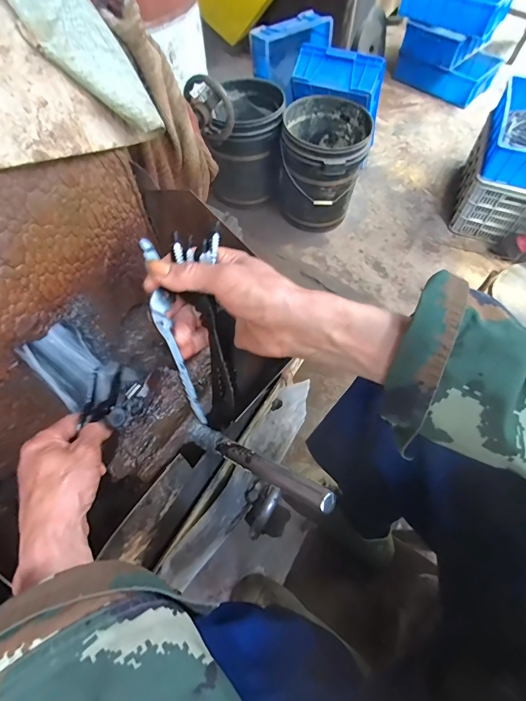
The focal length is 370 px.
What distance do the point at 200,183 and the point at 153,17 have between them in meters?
1.182

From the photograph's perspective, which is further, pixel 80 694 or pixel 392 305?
pixel 392 305

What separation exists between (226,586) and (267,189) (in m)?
1.616

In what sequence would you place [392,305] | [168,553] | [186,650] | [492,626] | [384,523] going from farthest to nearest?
[392,305], [384,523], [168,553], [492,626], [186,650]

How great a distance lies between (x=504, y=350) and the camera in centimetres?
25.4

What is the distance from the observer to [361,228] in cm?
185.9

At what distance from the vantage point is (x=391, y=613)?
2.000 ft

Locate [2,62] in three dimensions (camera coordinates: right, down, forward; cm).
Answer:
(-25.2, -27.9, 35.7)

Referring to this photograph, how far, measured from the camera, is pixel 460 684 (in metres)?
0.293

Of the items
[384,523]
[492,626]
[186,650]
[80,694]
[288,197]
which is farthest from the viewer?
[288,197]

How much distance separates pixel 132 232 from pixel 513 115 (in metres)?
2.077

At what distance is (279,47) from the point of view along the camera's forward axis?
1.772 meters

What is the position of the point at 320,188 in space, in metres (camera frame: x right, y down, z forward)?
(0.247, -0.696, 1.589)

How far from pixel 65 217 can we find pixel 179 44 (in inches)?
58.73

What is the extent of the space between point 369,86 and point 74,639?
6.350 ft

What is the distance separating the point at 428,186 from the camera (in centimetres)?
200.4

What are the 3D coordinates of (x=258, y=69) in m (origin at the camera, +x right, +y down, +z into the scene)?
(-0.022, -1.360, 1.790)

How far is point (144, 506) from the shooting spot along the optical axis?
14.21 inches

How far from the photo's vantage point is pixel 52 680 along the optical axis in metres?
0.202

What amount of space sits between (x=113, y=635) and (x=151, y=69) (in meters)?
0.590

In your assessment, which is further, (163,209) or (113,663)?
(163,209)

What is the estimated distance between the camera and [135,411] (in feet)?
1.330
